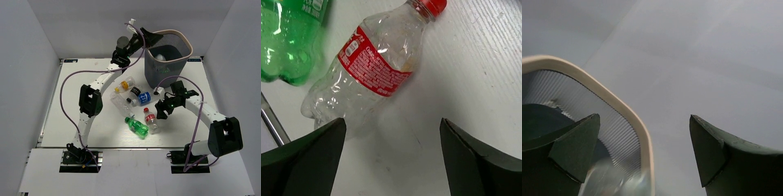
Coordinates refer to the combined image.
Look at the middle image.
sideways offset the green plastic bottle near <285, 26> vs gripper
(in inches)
Left 3.6 in.

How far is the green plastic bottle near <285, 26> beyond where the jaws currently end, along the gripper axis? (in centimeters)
7.7 cm.

